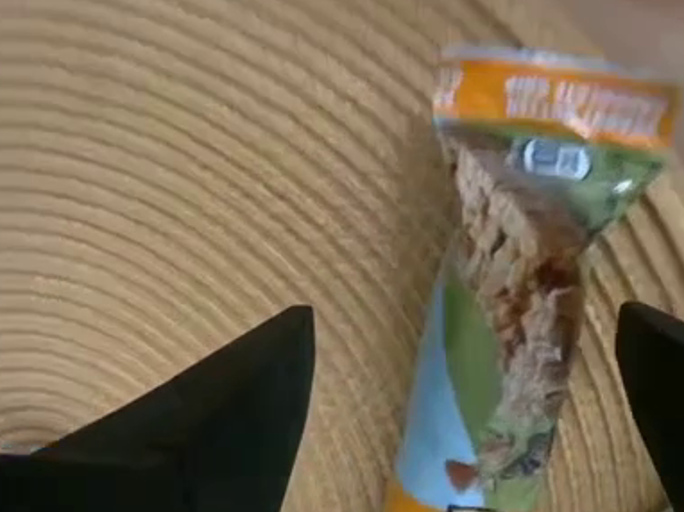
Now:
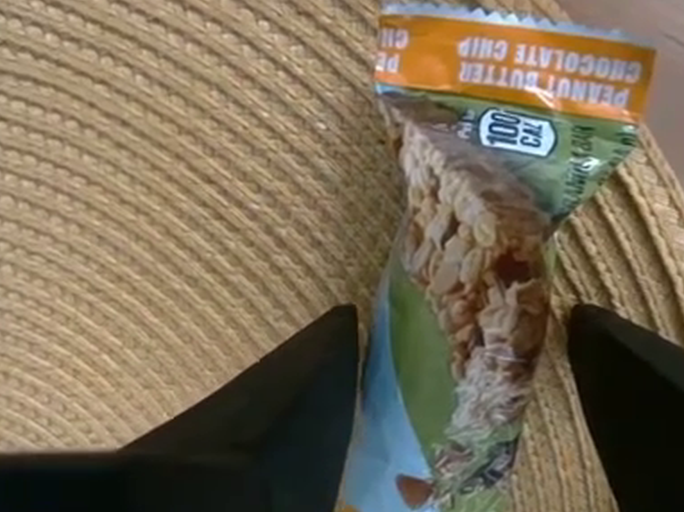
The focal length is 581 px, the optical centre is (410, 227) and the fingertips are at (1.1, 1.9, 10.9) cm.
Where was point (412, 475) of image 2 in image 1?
[459, 460]
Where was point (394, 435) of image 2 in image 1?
[444, 424]
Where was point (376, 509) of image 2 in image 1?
[427, 491]
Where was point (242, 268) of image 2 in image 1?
[308, 275]
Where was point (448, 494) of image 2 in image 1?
[491, 480]
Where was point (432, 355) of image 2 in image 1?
[480, 352]
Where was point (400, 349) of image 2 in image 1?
[451, 346]
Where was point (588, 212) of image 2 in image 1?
[619, 228]
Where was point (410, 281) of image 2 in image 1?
[463, 287]
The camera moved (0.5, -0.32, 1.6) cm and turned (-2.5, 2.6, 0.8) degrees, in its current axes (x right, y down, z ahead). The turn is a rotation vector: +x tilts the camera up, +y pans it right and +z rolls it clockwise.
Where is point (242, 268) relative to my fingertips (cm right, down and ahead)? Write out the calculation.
Same point in image 1: (308, 275)
Lens distortion: small
With the camera's turn undone = (308, 275) rotated by (2.5, -2.6, -0.8) degrees = (281, 251)
Parallax in x = 281 - 242 = 39 px
Pixels from centre = 281 - 410 = -129 px
Depth = (focal length × move right - pixels from centre × move ahead) / parallax = (581 × 0.5 - (-129) × 1.6) / 39 = (290.5 - (-206.4)) / 39 = 496.9 / 39 = 12.7 cm
Right of the camera = (x - centre x) × depth / focal length = (242 - 410) × 12.7 / 581 = -3.7 cm
Down from the camera = (y - centre y) × depth / focal length = (268 - 227) × 12.7 / 581 = 0.9 cm
Offset = (right, down, depth) - fingertips = (-3.7, 0.9, 12.7) - (1.1, 1.9, 10.9) = (-4.8, -1.0, 1.8) cm
Would closing now pinch that exact spot? no
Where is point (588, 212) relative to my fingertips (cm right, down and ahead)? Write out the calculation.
Same point in image 1: (619, 228)
Lens distortion: small
With the camera's turn undone = (619, 228) rotated by (2.5, -2.6, -0.8) degrees = (590, 200)
Parallax in y = 200 - 212 = -12 px
Pixels from centre = 200 - 227 = -27 px
Depth = (focal length × move down - pixels from centre × move ahead) / parallax = (581 × (-0.32) - (-27) × 1.6) / (-12) = (-185.92 - (-43.2)) / (-12) = -142.72 / (-12) = 11.9 cm
Right of the camera = (x - centre x) × depth / focal length = (588 - 410) × 11.9 / 581 = 3.6 cm
Down from the camera = (y - centre y) × depth / focal length = (212 - 227) × 11.9 / 581 = -0.3 cm
Offset = (right, down, depth) - fingertips = (3.6, -0.3, 11.9) - (1.1, 1.9, 10.9) = (2.5, -2.2, 1.0) cm
Would closing now pinch that exact spot? no
